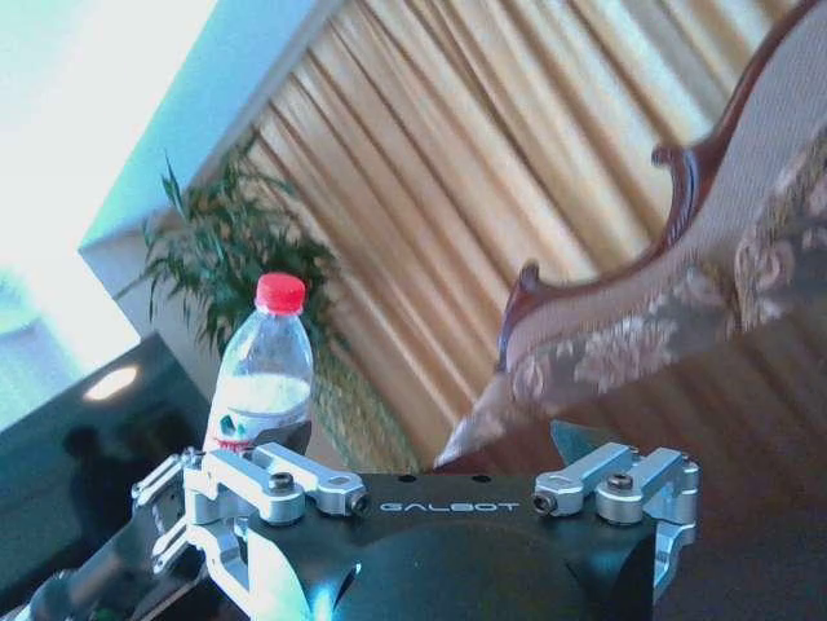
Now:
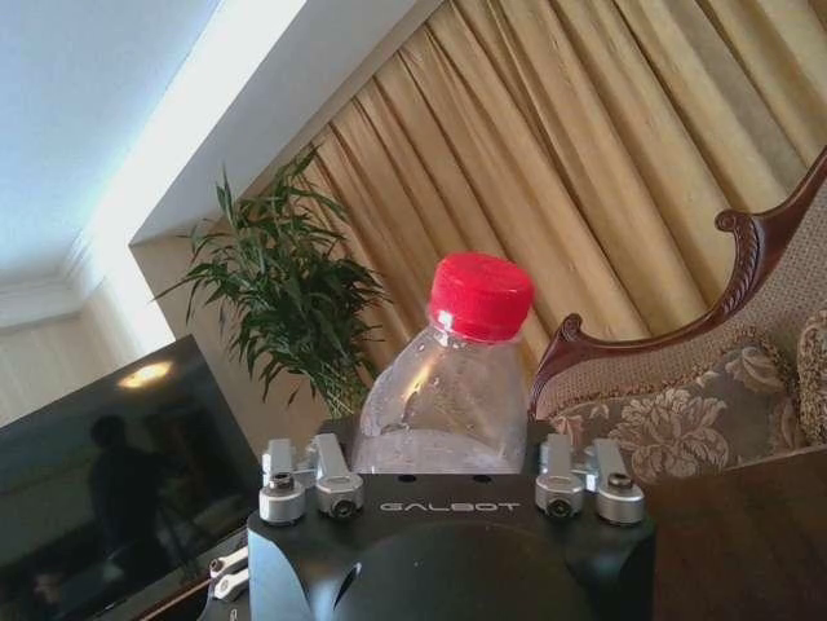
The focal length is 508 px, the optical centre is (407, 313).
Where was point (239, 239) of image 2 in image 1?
[192, 230]
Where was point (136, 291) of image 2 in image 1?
[92, 296]
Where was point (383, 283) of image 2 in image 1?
[341, 256]
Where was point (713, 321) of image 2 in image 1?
[659, 251]
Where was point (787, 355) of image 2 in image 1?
[726, 273]
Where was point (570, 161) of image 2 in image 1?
[511, 114]
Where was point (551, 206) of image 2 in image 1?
[497, 161]
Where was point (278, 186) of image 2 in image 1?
[225, 172]
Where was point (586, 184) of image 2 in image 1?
[528, 136]
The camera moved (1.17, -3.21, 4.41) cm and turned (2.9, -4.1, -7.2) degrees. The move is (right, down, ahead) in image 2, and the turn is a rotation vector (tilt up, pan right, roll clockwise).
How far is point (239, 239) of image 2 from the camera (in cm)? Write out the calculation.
In image 1: (192, 230)
Lens distortion: small
With the camera's turn undone = (192, 230) rotated by (-2.9, 4.1, 7.2) degrees = (245, 235)
Disparity in x = 245 - 239 = 6 px, too small to triangulate
Depth by eye ≈ 221.7 cm
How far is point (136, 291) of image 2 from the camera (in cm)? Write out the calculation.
In image 1: (92, 296)
Lens distortion: small
With the camera's turn undone = (92, 296) rotated by (-2.9, 4.1, 7.2) degrees = (144, 286)
Disparity in x = 144 - 136 = 8 px, too small to triangulate
Depth by eye ≈ 272.5 cm
